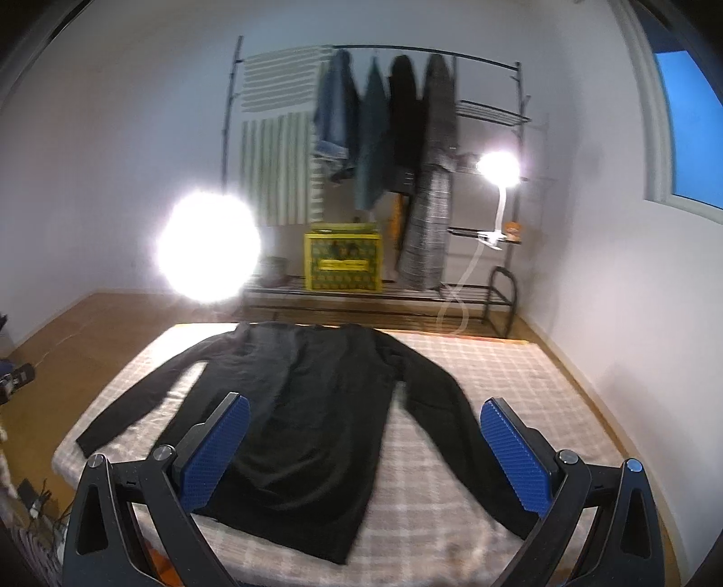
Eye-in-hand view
Looking at this photo, is the spot at pixel (312, 340) farther from the camera than the spot at pixel (263, 391)? Reply YES or NO. -> YES
What's the z-distance of the clip lamp from the camera, in millimetres? -> 789mm
Point to the checked cover. -> (506, 375)
Locate the black long-sleeved sweater with one point. -> (312, 407)
Where in the image do you see a yellow box, and how far from the camera (in millimetres)? -> (344, 262), 1157mm
Give the depth of the spot at pixel (308, 423) relative to the camera. Use millimetres. -> 422mm
